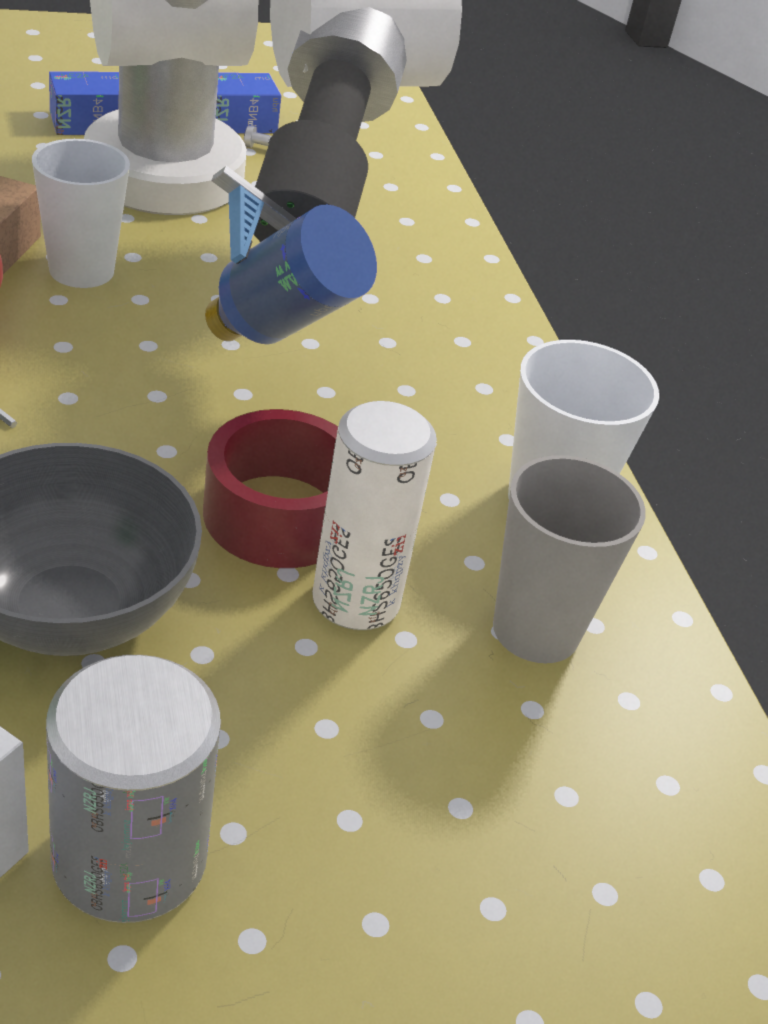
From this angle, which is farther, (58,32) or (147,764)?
(58,32)

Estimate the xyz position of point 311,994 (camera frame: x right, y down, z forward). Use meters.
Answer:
(-0.033, 0.220, 0.607)

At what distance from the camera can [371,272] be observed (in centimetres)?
82.1

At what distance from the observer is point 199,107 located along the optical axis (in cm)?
107.6

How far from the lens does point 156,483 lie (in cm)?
77.3

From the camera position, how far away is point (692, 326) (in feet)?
8.405

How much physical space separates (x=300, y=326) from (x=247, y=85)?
471 mm

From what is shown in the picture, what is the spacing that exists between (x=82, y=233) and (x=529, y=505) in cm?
41.2

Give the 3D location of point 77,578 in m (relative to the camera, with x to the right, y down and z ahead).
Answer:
(-0.178, 0.039, 0.774)

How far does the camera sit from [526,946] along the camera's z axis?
2.104ft

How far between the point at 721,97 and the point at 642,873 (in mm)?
3101

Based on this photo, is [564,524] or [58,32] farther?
[58,32]

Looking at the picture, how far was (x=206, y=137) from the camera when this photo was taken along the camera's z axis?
1104 mm

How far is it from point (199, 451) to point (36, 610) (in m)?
0.178

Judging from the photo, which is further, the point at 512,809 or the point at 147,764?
the point at 512,809

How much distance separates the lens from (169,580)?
75.7 cm

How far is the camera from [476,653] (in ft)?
2.562

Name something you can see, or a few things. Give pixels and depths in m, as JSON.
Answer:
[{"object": "can", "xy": [372, 513], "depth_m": 0.716}, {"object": "bowl", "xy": [89, 546], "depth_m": 0.789}]
